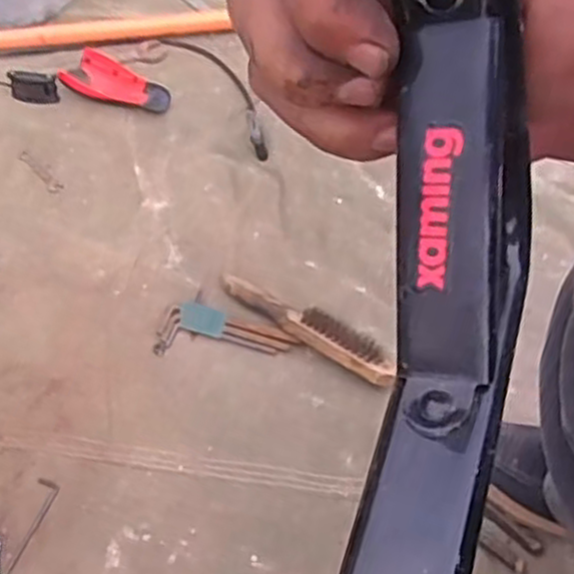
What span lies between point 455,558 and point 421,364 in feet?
0.182

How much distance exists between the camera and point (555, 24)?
0.210 m

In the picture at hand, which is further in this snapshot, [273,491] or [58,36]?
[58,36]

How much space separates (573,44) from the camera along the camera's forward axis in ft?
0.698

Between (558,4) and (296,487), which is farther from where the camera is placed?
(296,487)

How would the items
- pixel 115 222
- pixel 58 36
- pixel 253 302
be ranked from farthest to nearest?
pixel 58 36 → pixel 115 222 → pixel 253 302

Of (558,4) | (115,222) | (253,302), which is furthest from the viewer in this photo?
(115,222)

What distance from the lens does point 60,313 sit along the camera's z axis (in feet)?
3.211

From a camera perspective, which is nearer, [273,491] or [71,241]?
[273,491]

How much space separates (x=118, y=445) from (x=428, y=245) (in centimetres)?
71.1

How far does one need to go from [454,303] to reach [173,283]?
2.693 ft

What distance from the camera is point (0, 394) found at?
90.4 centimetres

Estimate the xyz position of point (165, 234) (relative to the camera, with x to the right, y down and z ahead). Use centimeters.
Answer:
(-17.3, -7.4, 107.2)

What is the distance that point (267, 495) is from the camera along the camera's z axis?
2.663 ft

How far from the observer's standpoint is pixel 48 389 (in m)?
0.910

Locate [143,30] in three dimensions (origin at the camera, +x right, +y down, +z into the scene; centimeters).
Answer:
(-25.9, -46.1, 137.5)

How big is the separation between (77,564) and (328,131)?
26.40 inches

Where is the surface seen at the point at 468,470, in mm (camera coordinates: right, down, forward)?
(48, 49, 202)

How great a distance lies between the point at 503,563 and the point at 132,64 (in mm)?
1009

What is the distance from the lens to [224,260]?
40.77 inches

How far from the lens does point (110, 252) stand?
104.6 centimetres

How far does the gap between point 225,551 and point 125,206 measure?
541 mm

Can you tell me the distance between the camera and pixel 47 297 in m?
0.997
